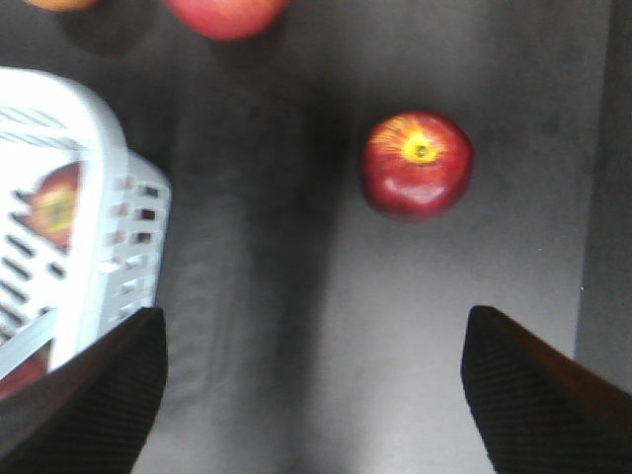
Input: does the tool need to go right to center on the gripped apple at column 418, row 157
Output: yes
